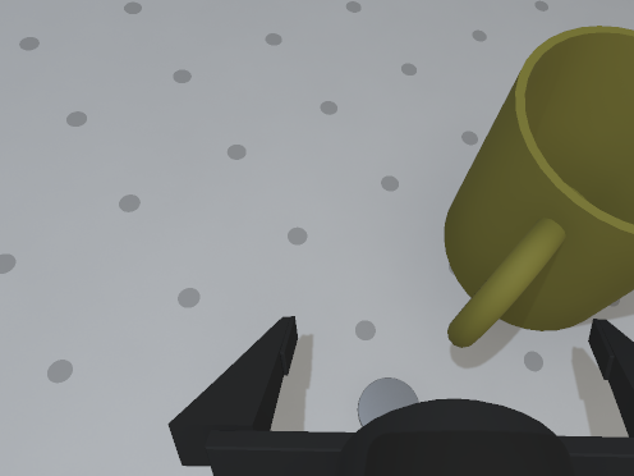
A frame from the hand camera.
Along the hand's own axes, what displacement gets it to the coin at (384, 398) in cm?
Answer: left 2 centimetres, down 3 centimetres and forward 0 centimetres
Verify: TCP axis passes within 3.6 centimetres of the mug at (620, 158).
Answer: nope
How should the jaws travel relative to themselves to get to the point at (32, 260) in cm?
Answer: left 16 centimetres, up 1 centimetre and forward 3 centimetres
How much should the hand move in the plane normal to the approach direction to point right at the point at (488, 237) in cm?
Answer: right 2 centimetres and up 2 centimetres
